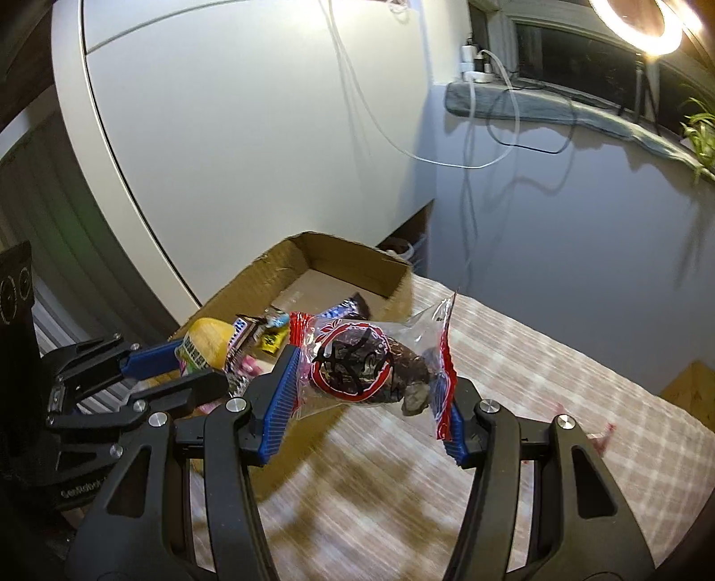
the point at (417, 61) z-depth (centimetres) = 44.8
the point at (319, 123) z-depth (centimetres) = 36.7
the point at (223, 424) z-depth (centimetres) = 6.4
